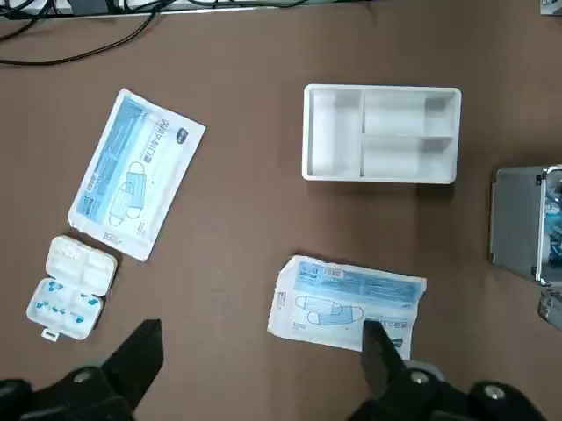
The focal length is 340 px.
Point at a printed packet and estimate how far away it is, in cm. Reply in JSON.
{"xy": [350, 302], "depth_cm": 56.0}
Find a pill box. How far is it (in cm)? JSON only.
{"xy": [75, 286], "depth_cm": 56.9}
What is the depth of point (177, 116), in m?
0.546
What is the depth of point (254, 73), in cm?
54.2
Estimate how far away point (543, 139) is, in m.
0.544
